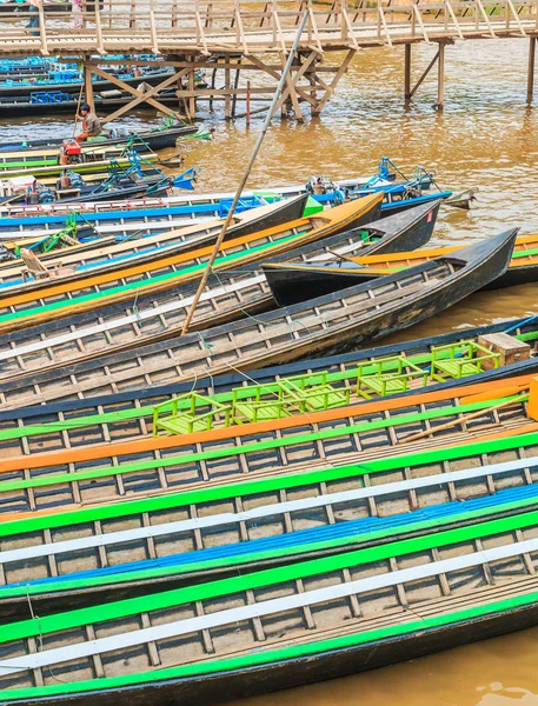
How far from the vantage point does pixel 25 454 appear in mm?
11180

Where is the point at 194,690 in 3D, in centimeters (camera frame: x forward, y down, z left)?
(826, 300, 66)

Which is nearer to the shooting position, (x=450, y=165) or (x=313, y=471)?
(x=313, y=471)

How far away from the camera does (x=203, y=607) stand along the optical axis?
28.9 ft

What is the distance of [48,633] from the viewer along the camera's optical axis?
27.6 feet

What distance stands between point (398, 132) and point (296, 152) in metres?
4.43

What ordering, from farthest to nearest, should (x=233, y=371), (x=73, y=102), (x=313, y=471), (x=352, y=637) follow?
1. (x=73, y=102)
2. (x=233, y=371)
3. (x=313, y=471)
4. (x=352, y=637)

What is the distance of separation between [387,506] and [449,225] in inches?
542

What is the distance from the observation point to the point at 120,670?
836cm

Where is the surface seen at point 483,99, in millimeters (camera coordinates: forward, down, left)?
(36625, -10008, -8453)

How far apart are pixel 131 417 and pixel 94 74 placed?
28472 millimetres

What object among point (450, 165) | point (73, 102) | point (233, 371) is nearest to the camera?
point (233, 371)

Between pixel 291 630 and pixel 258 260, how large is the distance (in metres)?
9.25

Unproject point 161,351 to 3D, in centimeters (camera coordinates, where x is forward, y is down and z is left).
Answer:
(1398, -3, 161)

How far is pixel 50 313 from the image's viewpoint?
15055 millimetres

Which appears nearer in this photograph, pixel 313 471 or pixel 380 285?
pixel 313 471

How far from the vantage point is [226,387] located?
40.9 feet

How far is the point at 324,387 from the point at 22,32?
80.4ft

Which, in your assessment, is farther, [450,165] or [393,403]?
[450,165]

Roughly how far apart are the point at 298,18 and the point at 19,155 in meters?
15.7

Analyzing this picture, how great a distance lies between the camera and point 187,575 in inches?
358

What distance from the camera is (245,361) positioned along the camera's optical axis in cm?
1405

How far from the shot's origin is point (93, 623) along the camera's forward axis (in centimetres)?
852
